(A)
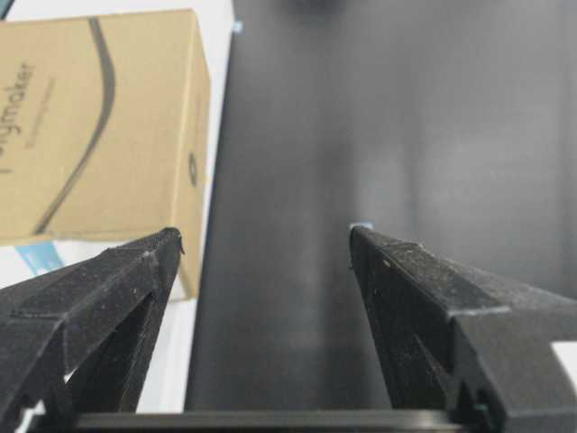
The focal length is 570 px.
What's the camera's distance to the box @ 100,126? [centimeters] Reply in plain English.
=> Close to 38.2 centimetres.
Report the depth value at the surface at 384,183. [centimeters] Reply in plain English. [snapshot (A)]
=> The depth is 52.1 centimetres.
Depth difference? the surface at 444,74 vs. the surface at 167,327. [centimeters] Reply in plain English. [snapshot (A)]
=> By about 14.8 centimetres.
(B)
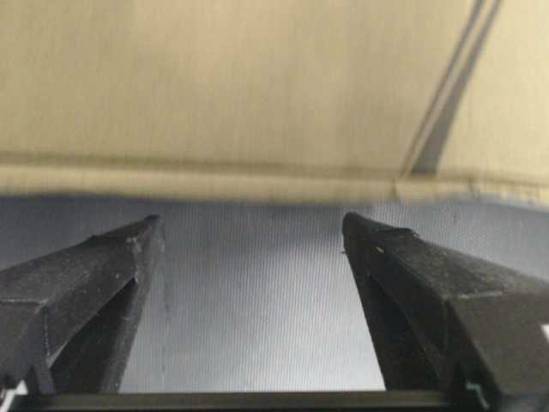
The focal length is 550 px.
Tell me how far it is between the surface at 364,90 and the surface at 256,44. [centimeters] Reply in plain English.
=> approx 3.3 centimetres
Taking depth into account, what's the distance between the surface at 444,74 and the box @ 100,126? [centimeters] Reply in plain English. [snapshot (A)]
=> They're about 35.1 centimetres apart.
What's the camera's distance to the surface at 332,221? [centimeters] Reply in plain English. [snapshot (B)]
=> Estimated at 17.1 centimetres.
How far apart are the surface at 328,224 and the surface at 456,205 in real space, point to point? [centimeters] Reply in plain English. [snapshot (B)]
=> It comes to 4.1 centimetres.
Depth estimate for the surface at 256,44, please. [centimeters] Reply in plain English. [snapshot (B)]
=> Close to 15.1 centimetres.
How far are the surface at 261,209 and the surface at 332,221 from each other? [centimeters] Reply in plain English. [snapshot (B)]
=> They're about 2.3 centimetres apart.
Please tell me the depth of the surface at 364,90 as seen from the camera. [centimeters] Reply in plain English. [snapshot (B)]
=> Looks like 15.2 centimetres.
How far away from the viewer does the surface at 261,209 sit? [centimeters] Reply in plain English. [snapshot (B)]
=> It's 17.0 centimetres away.
